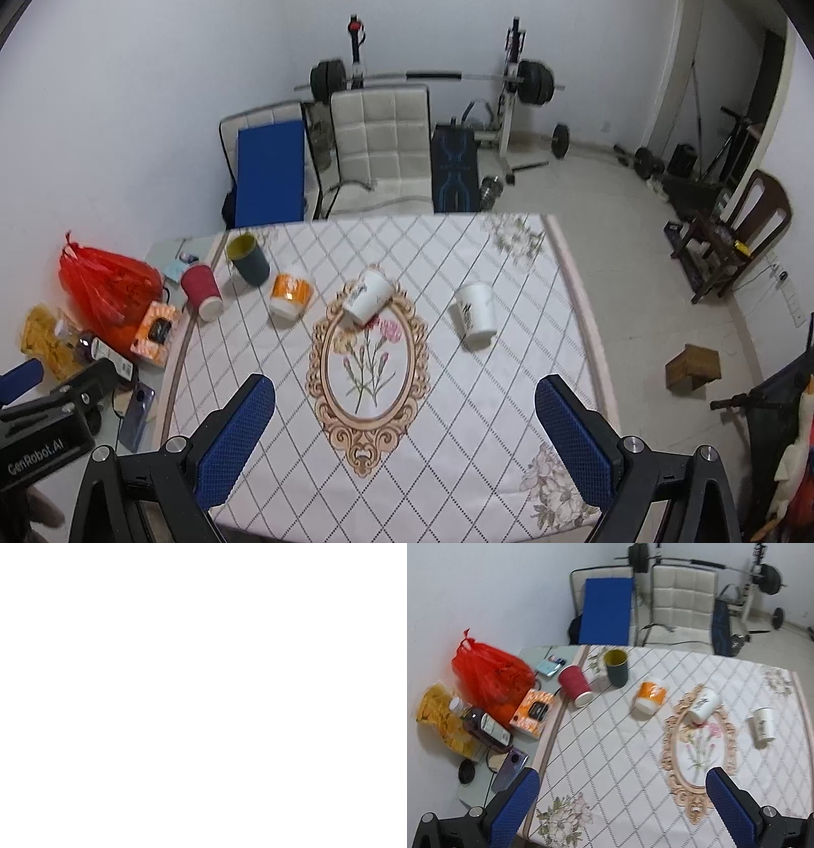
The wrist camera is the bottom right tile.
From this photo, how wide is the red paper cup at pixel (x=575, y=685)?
7.3 centimeters
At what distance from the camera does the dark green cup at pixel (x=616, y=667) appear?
54.1 centimeters
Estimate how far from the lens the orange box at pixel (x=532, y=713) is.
53.6 centimeters
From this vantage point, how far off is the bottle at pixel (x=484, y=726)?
42.5 centimeters
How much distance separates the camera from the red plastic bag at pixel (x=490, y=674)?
49.0 centimeters
